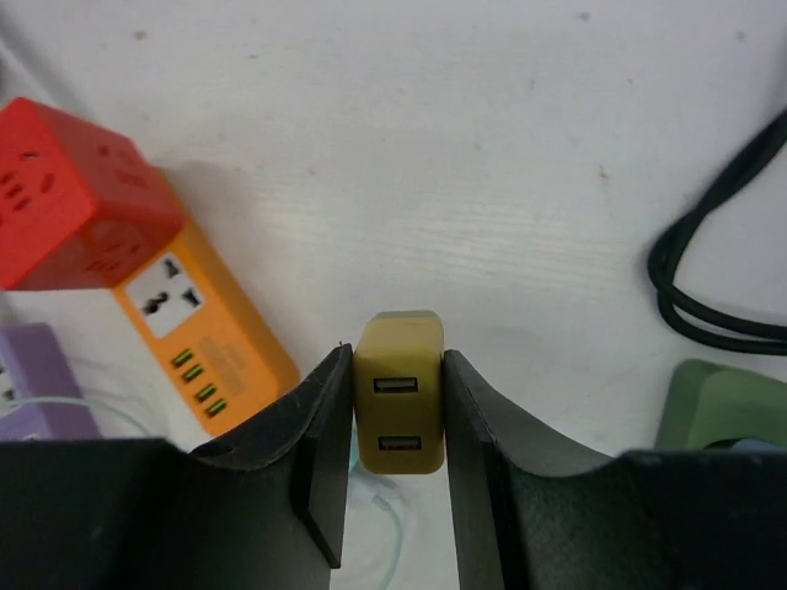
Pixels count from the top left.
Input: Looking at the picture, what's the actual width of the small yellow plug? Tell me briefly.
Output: It's about 18 millimeters across.
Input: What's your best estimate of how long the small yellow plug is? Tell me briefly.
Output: It comes to about 52 millimeters.
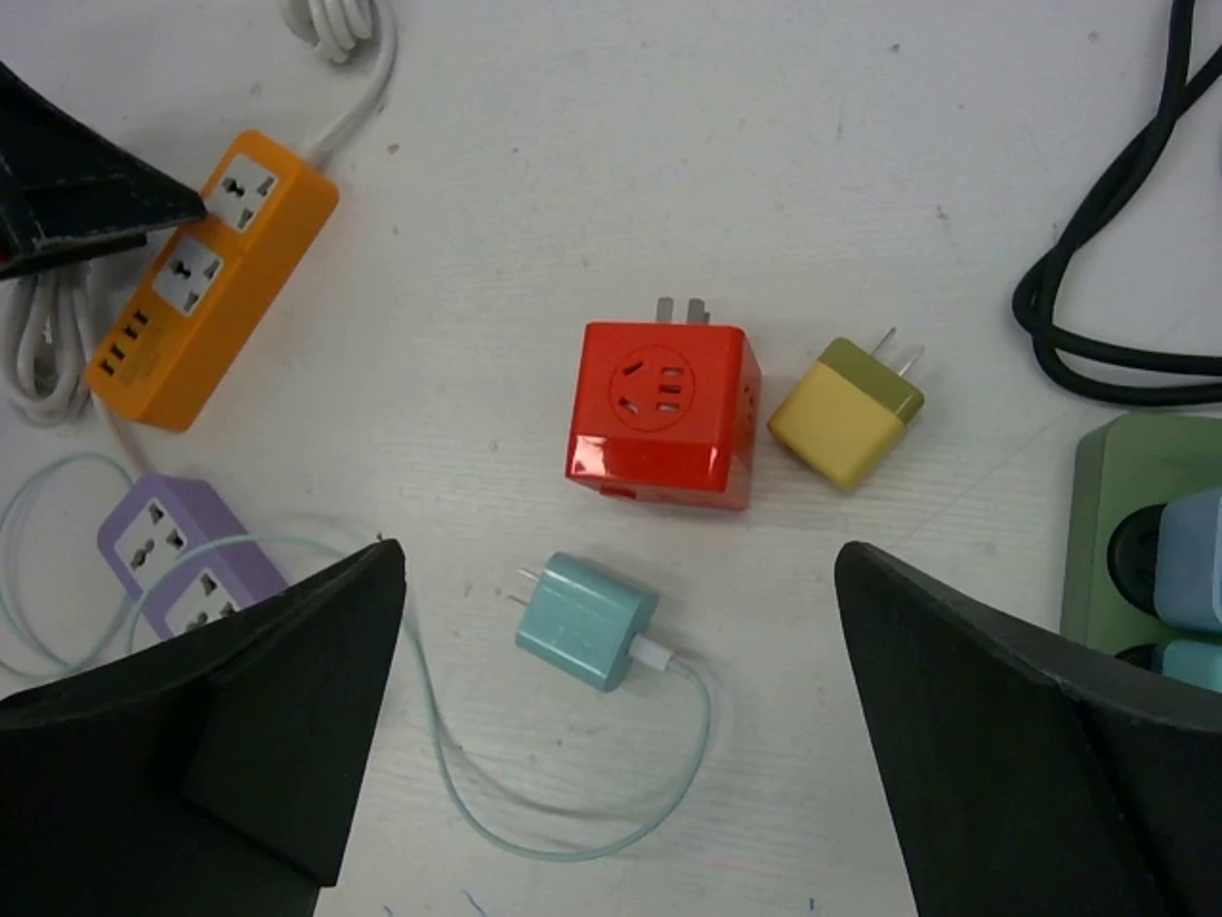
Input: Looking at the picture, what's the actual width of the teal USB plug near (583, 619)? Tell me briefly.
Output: It's about 45 millimeters across.
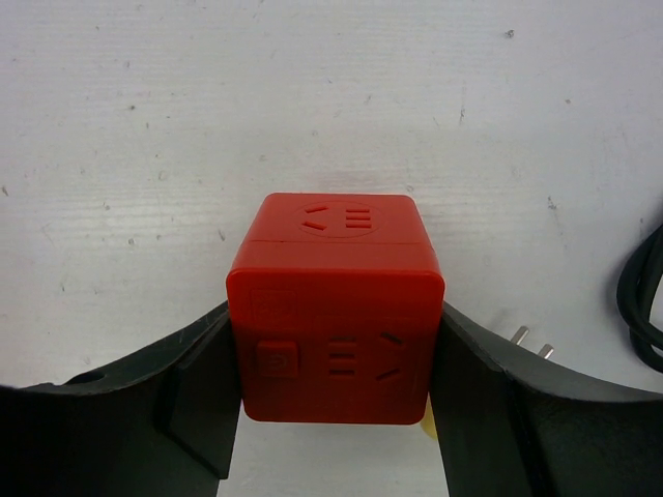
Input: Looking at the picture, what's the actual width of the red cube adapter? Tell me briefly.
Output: It's about 56 millimeters across.
